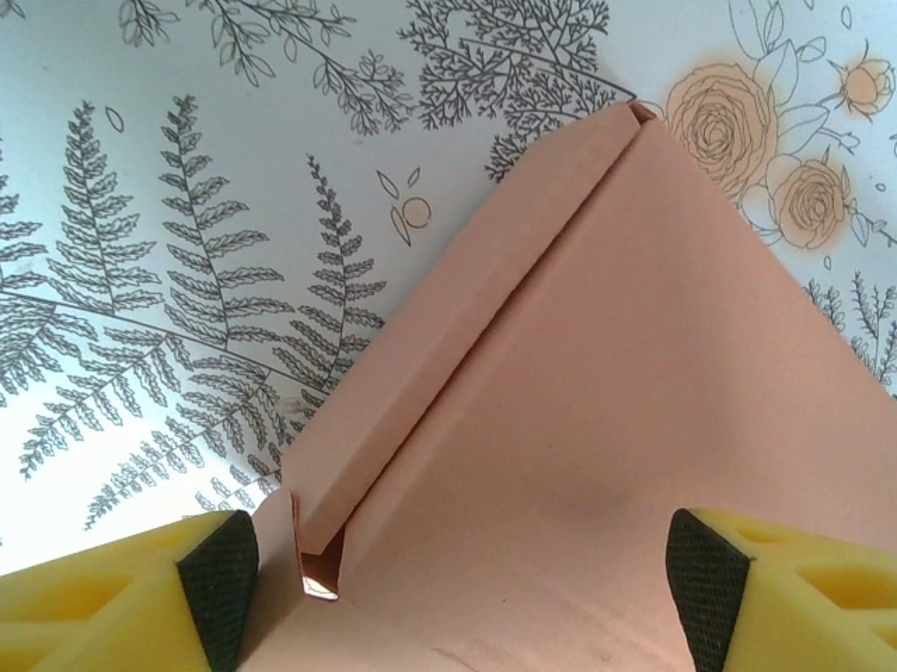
Prompt: For alignment with the salmon-pink paper box at x=608, y=363, is a left correction of the hand required? Return a boolean.
Response: False

Prompt: In the eye-in-hand camera, how far vertically is the salmon-pink paper box at x=608, y=363 from the gripper's approach line? In millimetres, please.
Response: up by 24

Prompt: Looking at this photo, what's the depth of the salmon-pink paper box at x=608, y=363? In millimetres, please. Just the number.
Response: 99

